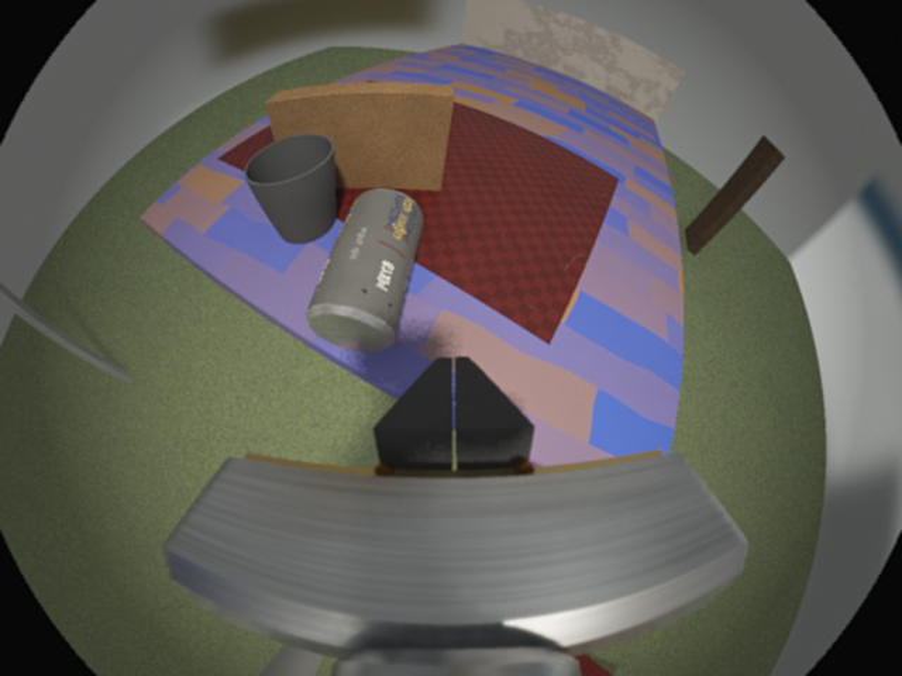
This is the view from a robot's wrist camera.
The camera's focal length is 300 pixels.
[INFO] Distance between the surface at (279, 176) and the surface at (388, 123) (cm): 12.3
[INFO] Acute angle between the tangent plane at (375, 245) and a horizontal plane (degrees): 15
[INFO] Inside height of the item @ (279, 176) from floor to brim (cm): 8.2
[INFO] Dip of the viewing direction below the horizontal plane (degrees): 64
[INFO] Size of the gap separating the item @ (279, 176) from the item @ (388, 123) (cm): 1.6
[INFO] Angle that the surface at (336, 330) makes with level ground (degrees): 90
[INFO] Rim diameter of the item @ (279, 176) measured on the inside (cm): 8.1
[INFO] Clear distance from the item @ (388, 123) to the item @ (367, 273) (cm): 7.8
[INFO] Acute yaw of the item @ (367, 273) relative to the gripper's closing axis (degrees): 83
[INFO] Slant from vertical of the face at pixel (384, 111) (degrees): 0
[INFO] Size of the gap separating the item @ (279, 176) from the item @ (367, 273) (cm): 2.7
